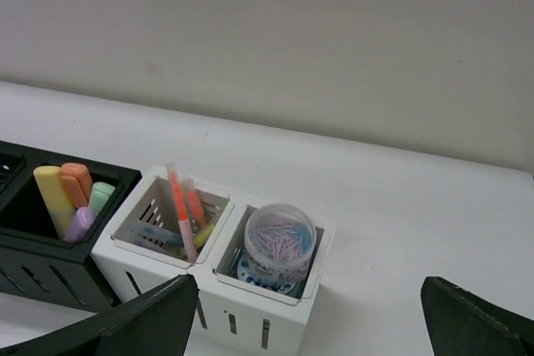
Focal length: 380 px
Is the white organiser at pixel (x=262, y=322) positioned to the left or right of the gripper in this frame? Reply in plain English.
To bring the tool in line with the white organiser at pixel (x=262, y=322), nudge it left.

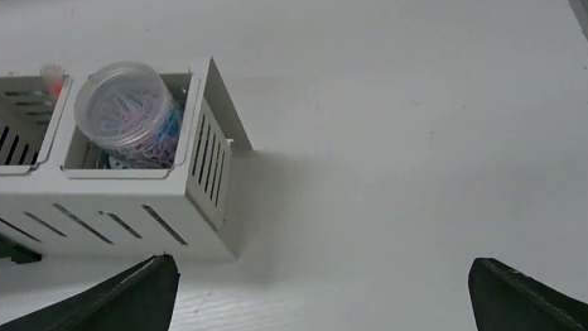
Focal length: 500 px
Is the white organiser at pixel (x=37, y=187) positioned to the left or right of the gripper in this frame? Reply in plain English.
To bring the tool in line with the white organiser at pixel (x=37, y=187), nudge it left.

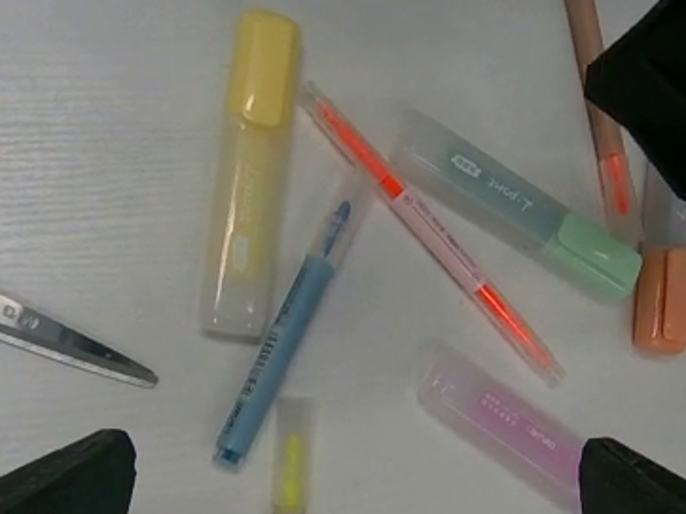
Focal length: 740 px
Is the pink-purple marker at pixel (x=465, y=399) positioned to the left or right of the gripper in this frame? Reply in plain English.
To bring the tool in line with the pink-purple marker at pixel (x=465, y=399), nudge it right.

